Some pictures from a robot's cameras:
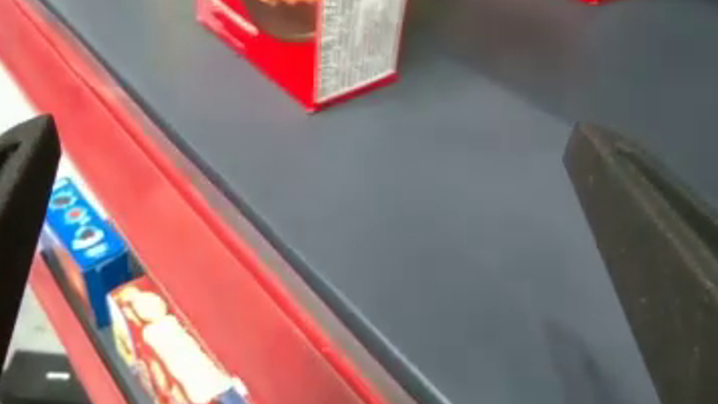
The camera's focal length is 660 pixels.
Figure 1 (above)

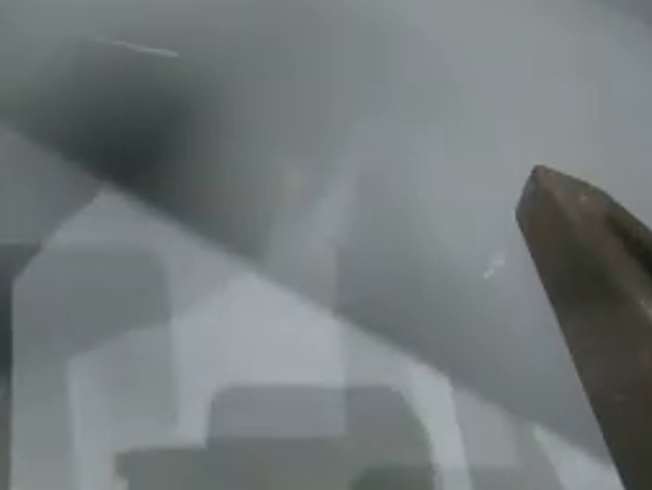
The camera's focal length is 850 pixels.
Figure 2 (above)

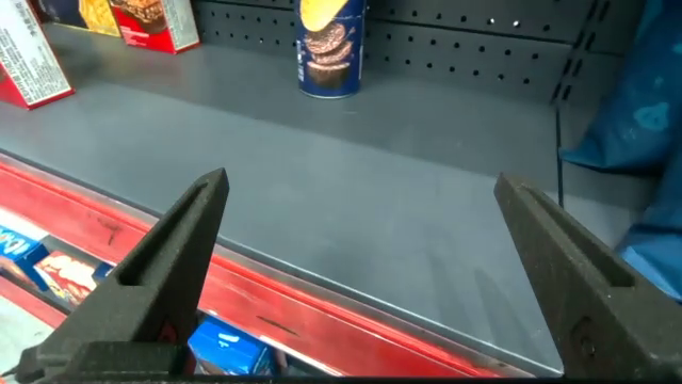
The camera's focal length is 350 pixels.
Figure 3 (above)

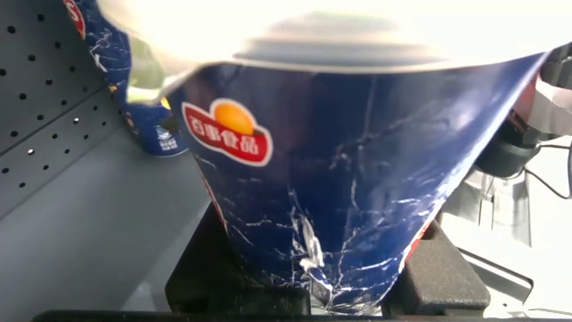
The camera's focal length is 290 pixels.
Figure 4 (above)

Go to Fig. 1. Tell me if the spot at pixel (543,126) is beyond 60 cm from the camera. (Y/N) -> N.
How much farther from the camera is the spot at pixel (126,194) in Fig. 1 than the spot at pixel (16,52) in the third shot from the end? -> 3.8 cm.
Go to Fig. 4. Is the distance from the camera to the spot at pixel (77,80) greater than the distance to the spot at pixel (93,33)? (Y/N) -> Y.
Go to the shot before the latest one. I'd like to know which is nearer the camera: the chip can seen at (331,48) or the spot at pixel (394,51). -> The chip can seen at (331,48).
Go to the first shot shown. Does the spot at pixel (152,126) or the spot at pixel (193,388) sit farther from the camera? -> The spot at pixel (193,388).
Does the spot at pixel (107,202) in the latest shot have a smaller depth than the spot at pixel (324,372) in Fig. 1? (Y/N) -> N.
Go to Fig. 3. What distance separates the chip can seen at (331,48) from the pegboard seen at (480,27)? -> Approx. 16.3 cm.
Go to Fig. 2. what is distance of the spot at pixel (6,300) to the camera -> Approx. 19.6 cm.
